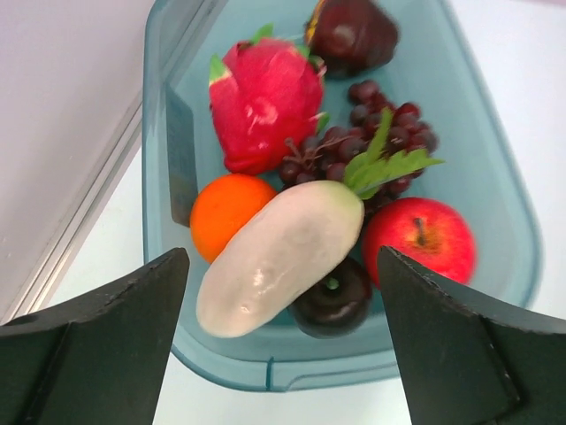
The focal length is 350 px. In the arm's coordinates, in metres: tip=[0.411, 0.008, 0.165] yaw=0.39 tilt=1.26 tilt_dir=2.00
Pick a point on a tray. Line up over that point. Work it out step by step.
Tray: pixel (354, 362)
Where the gripper would land: (292, 276)
Gap right in the picture ≈ 0.033 m
Gap up in the picture ≈ -0.047 m
Picture right, in the arm's axes = (cos(yaw), sin(yaw)) = (cos(0.39), sin(0.39)) = (0.925, 0.380)
Picture up, in the arm's axes = (-sin(yaw), cos(yaw)) = (-0.380, 0.925)
Move = gap right × picture right + gap up × picture up = 0.033 × (0.925, 0.380) + (-0.047) × (-0.380, 0.925) = (0.048, -0.031) m
Target = tip + move = (0.411, 0.008) + (0.048, -0.031) = (0.459, -0.023) m
Length of the move = √(0.048² + (-0.031)²) = 0.057 m
Lined up already (within 0.02 m)? 0.057 ≥ 0.02, so no
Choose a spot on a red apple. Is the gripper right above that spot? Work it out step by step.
Red apple: pixel (420, 243)
Where the gripper would land: (292, 276)
Gap right in the picture ≈ 0.082 m
Gap up in the picture ≈ 0.024 m
Picture right, in the arm's axes = (cos(yaw), sin(yaw)) = (cos(0.39), sin(0.39)) = (0.925, 0.380)
Picture up, in the arm's axes = (-sin(yaw), cos(yaw)) = (-0.380, 0.925)
Move = gap right × picture right + gap up × picture up = 0.082 × (0.925, 0.380) + 0.024 × (-0.380, 0.925) = (0.067, 0.053) m
Target = tip + move = (0.411, 0.008) + (0.067, 0.053) = (0.478, 0.061) m
Length of the move = √(0.067² + 0.053²) = 0.085 m
Lined up (within 0.02 m)? 0.085 ≥ 0.02, so no
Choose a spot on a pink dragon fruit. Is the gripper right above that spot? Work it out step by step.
Pink dragon fruit: pixel (264, 107)
Where the gripper would land: (292, 276)
Gap right in the picture ≈ -0.020 m
Gap up in the picture ≈ 0.126 m
Picture right, in the arm's axes = (cos(yaw), sin(yaw)) = (cos(0.39), sin(0.39)) = (0.925, 0.380)
Picture up, in the arm's axes = (-sin(yaw), cos(yaw)) = (-0.380, 0.925)
Move = gap right × picture right + gap up × picture up = -0.020 × (0.925, 0.380) + 0.126 × (-0.380, 0.925) = (-0.066, 0.109) m
Target = tip + move = (0.411, 0.008) + (-0.066, 0.109) = (0.345, 0.117) m
Length of the move = √((-0.066)² + 0.109²) = 0.127 m
Lined up (within 0.02 m)? 0.127 ≥ 0.02, so no
